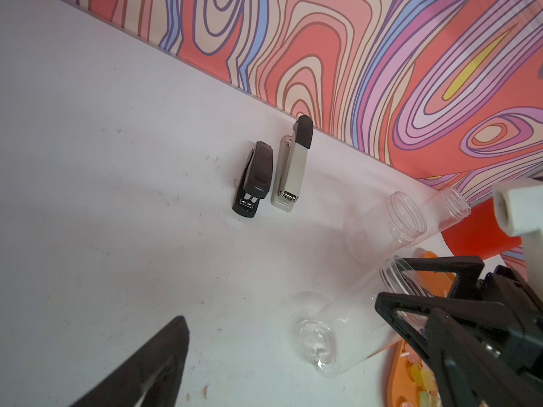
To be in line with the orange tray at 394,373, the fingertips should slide 4.4 in to the right.
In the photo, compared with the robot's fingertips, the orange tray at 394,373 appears lower.
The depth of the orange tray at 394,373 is 10.5 in.
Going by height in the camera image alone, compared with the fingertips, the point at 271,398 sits lower.
